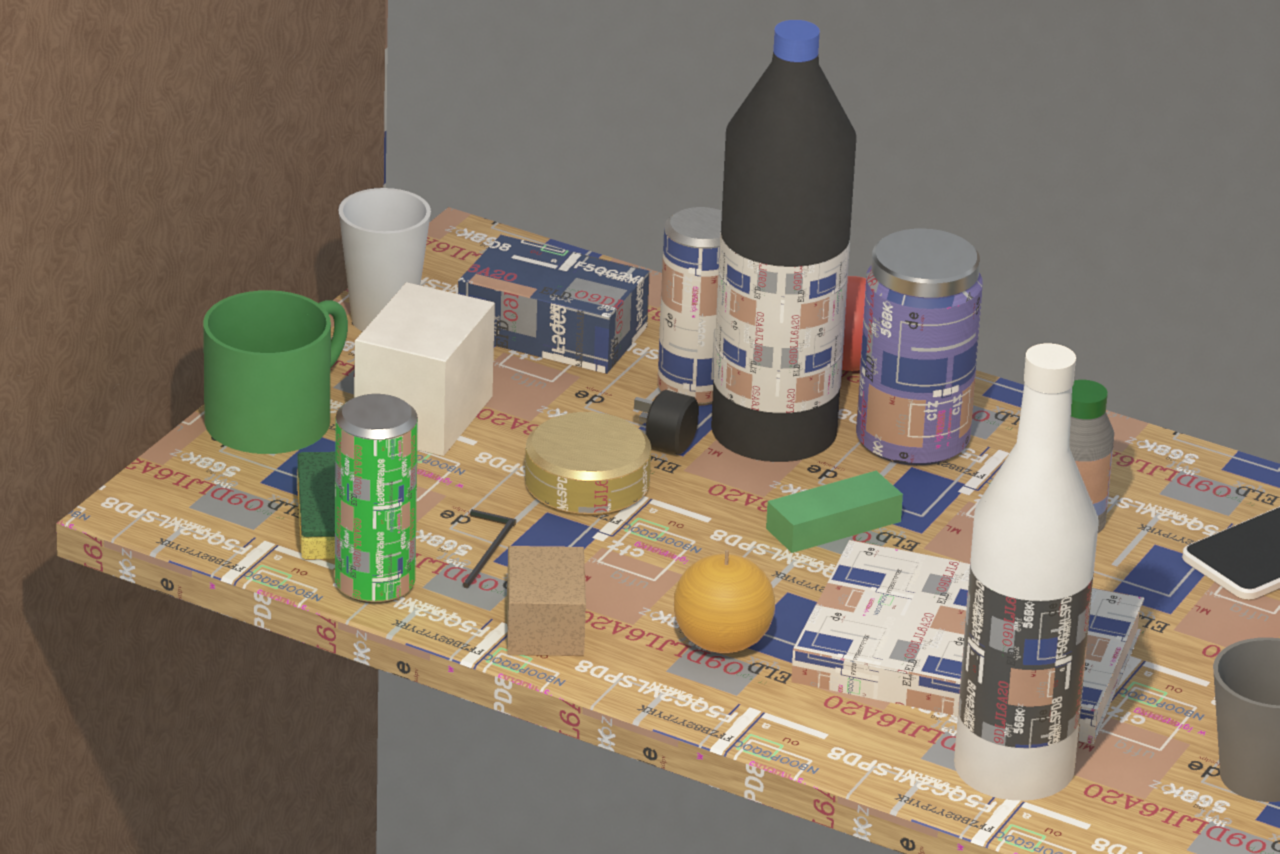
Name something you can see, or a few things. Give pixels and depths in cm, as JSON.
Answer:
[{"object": "cup", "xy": [381, 247], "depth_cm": 366.2}, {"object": "plug", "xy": [669, 420], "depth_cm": 356.7}]

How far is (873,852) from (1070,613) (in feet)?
4.45

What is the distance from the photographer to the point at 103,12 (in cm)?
347.7

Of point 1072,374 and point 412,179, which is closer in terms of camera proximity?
point 1072,374

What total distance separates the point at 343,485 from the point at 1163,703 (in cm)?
54.7

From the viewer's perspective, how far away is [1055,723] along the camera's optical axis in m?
3.23

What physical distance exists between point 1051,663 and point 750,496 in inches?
15.64

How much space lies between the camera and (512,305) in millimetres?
3679

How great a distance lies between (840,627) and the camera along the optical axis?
336.8 centimetres

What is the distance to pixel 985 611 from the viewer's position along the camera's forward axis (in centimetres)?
319.8

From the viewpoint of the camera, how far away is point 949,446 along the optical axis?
358.1cm

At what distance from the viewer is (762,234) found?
3.49 m

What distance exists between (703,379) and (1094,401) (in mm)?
303

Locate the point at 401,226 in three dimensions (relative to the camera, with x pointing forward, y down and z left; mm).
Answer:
(3717, -143, 170)

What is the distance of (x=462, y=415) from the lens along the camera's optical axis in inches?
141.47

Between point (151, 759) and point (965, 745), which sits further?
point (151, 759)

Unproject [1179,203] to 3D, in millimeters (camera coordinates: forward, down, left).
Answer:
(5525, -237, -572)

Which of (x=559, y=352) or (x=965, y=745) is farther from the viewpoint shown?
(x=559, y=352)
